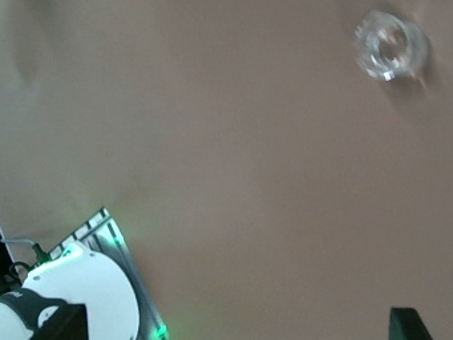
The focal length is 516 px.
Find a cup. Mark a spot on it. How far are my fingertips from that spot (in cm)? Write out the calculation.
Where the fingertips would meet: at (242, 318), depth ≈ 16.4 cm
Cup: at (389, 47), depth ≈ 45.7 cm
Ahead = object depth − fingertip depth = 45.7 − 16.4 = 29.3 cm
Right of the fingertips ≈ 11.1 cm
Down from the fingertips ≈ -13.4 cm
Distance = √(ahead² + right² + down²) = √(29.3² + 11.1² + (-13.4)²) = 34.1 cm
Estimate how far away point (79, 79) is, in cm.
69.8
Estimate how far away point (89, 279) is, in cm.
66.4
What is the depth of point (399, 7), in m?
0.454
